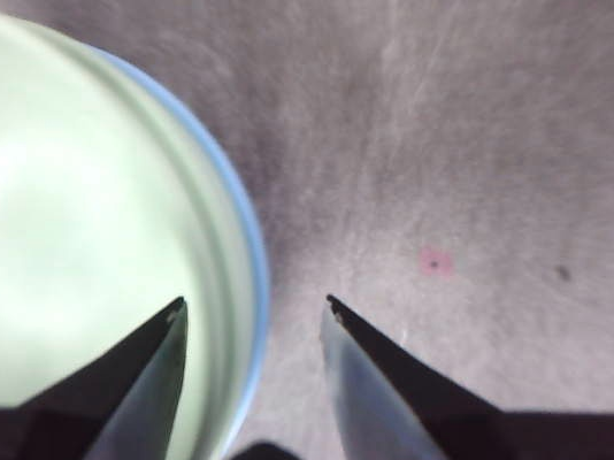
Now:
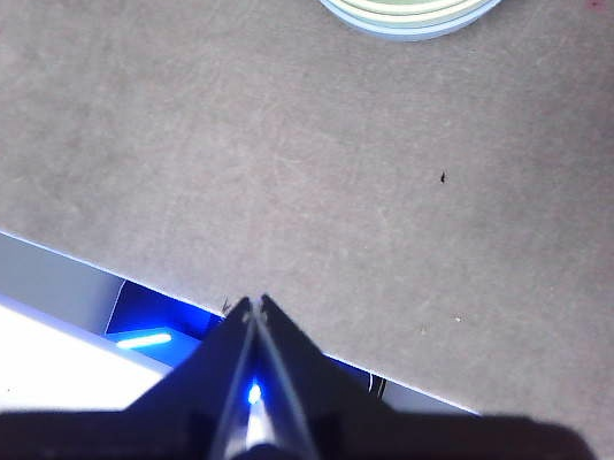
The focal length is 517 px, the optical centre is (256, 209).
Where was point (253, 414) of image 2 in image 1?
moved
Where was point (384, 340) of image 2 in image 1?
out of view
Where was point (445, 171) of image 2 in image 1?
out of view
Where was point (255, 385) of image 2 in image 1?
moved
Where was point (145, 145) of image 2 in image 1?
out of view
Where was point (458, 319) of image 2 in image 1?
out of view
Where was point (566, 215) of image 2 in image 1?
out of view
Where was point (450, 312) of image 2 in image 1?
out of view
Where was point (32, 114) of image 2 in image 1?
out of view
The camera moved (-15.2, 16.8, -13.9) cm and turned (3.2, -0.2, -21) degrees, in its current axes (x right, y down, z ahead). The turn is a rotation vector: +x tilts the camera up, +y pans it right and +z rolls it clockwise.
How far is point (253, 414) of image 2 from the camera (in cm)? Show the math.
In image 1: it moved, so can't triangulate
Depth by eye: about 13.1 cm
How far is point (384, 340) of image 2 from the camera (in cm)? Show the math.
In image 1: out of view, so can't triangulate
Depth by eye: about 32.5 cm
